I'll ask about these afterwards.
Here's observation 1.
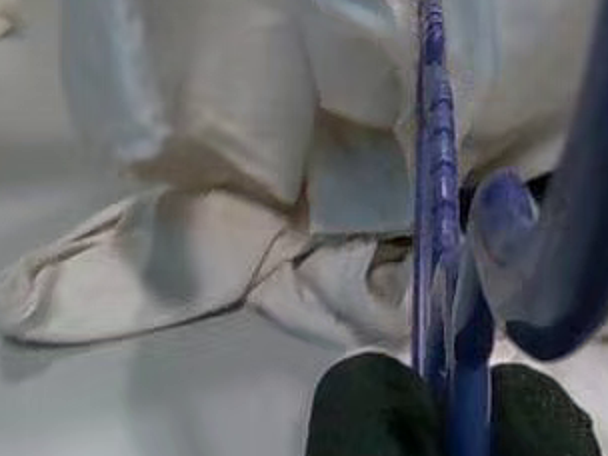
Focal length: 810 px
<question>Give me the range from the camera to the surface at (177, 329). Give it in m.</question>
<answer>0.308</answer>
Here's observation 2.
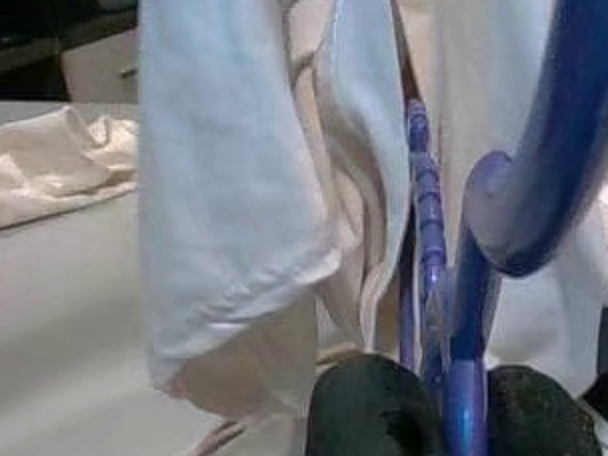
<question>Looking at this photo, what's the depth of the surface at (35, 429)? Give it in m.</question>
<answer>0.382</answer>
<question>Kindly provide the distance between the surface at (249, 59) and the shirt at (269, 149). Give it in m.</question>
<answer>0.022</answer>
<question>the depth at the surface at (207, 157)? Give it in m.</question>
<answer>0.216</answer>
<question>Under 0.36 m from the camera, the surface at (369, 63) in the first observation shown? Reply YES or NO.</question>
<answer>YES</answer>
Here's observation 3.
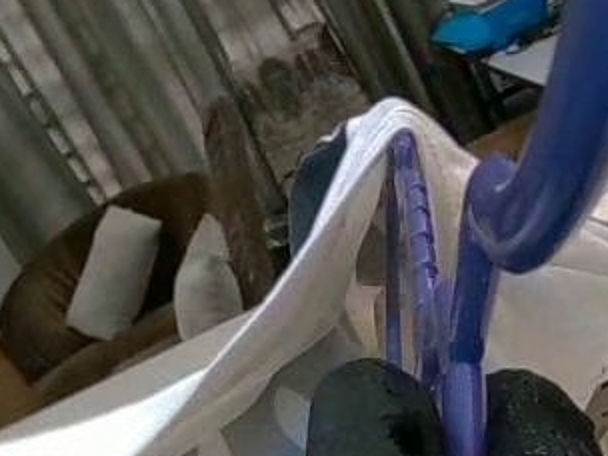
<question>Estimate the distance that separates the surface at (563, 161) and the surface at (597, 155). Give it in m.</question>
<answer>0.002</answer>
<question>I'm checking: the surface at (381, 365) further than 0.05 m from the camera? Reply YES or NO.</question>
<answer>YES</answer>
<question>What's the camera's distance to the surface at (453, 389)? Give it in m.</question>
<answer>0.079</answer>
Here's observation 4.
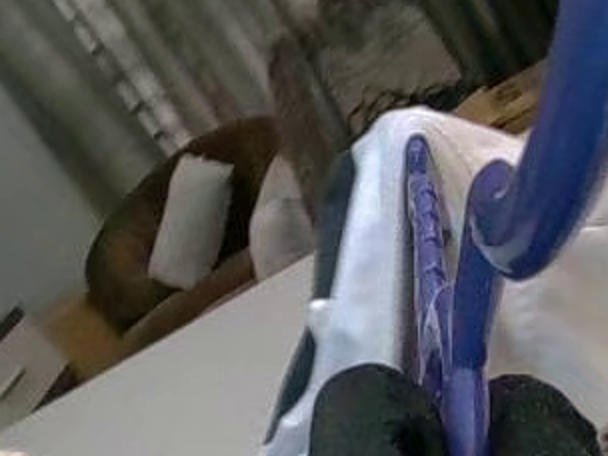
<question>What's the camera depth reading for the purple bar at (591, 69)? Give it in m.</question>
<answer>0.053</answer>
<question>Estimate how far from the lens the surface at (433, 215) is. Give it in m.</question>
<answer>0.151</answer>
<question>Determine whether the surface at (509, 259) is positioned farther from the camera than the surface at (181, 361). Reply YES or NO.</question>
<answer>NO</answer>
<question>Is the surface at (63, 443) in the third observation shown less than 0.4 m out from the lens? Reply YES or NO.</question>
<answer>YES</answer>
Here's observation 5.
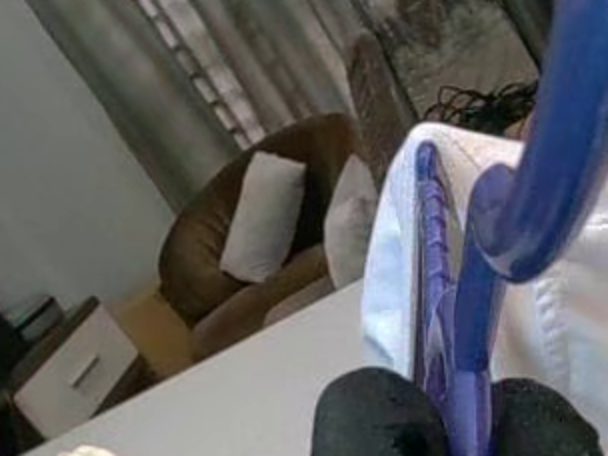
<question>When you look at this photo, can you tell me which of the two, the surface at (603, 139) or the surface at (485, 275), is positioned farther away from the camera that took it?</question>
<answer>surface at (485, 275)</answer>
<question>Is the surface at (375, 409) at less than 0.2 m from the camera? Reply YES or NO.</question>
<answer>YES</answer>
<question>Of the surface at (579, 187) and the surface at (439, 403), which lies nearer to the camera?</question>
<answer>surface at (579, 187)</answer>
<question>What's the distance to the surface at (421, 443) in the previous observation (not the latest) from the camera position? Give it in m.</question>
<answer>0.072</answer>
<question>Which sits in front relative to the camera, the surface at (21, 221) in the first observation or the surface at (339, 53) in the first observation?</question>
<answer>surface at (339, 53) in the first observation</answer>
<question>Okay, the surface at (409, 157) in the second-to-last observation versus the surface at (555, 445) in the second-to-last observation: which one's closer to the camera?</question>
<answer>surface at (555, 445) in the second-to-last observation</answer>
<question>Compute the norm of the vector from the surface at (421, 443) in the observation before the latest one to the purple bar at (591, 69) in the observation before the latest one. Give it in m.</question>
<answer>0.037</answer>
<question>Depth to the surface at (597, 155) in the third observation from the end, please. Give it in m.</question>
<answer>0.054</answer>
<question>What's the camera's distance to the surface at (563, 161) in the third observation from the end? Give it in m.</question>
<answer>0.055</answer>
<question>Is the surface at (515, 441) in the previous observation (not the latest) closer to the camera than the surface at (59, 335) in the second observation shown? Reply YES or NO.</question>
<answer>YES</answer>
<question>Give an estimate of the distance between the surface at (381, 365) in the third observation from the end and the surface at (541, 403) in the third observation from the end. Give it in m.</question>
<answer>0.017</answer>
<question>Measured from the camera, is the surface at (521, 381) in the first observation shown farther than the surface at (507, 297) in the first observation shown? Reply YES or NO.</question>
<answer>YES</answer>
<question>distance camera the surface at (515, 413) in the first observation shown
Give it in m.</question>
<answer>0.073</answer>
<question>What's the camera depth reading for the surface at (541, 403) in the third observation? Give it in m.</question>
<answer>0.076</answer>
